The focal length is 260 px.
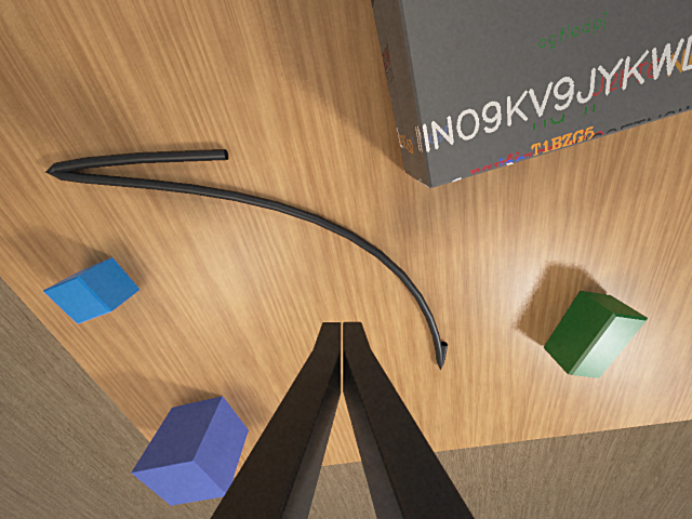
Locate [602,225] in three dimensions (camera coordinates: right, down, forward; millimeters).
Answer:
(146, -19, 150)

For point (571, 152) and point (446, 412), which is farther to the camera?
point (446, 412)

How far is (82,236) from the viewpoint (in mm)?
151

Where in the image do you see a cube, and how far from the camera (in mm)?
(93, 291), 140 mm

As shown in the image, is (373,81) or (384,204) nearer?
(373,81)

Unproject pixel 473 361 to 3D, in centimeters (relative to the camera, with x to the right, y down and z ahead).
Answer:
(9.4, 7.6, 19.5)

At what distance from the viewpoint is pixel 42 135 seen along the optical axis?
0.421ft

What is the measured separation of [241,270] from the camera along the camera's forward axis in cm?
16.1

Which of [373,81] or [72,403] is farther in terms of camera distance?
[72,403]

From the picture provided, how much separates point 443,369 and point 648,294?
5.44 inches

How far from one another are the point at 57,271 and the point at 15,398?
8.066 feet

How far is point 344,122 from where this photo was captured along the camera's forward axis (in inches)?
4.98

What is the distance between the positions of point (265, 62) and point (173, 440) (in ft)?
0.79

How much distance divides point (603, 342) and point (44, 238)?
1.079ft

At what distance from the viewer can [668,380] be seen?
0.20 meters

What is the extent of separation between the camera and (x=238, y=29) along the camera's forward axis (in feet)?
0.36

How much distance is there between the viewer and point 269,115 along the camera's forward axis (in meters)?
0.12

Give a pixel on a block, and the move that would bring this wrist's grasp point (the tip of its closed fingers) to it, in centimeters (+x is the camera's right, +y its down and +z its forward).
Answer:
[593,333], offset (14.7, 0.7, 4.0)

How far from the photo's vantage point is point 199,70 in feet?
0.39
